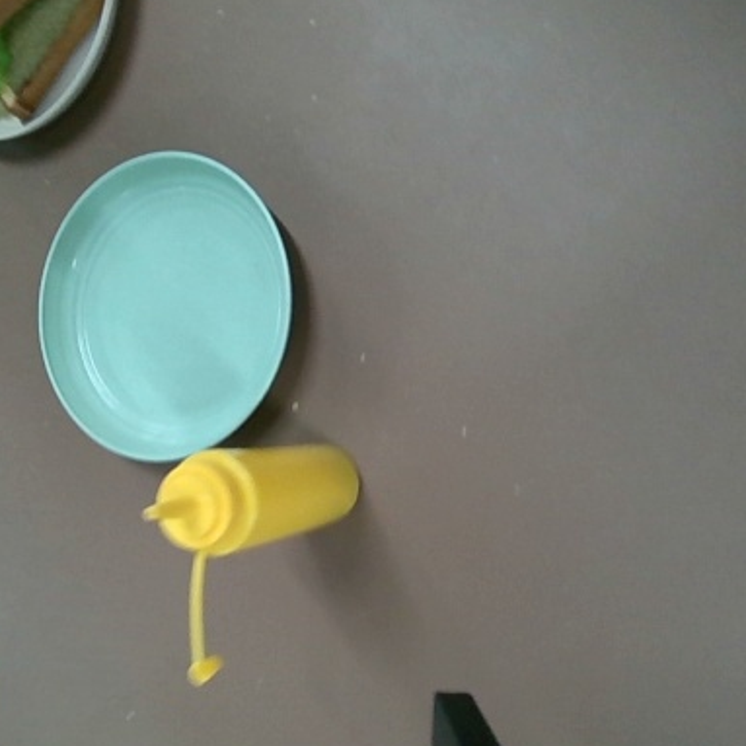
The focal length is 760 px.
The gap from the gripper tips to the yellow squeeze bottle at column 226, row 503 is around 165 millimeters.
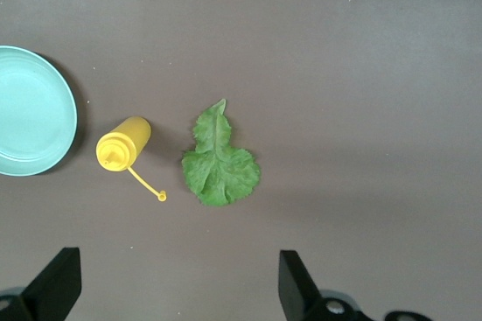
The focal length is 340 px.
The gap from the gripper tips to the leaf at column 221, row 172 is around 374 millimeters.
